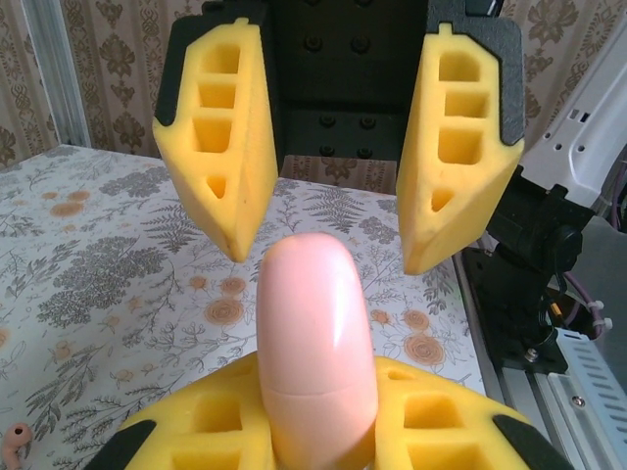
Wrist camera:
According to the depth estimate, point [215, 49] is 10.6 cm from the camera.
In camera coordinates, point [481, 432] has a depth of 5.8 cm.
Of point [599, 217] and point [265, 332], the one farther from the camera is point [599, 217].
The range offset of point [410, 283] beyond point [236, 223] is 37.0 cm.
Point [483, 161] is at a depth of 9.1 cm.
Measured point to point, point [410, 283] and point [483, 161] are 38.4 cm apart.
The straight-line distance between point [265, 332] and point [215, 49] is 8.3 cm.
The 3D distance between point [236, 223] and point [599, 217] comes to 74.5 cm.
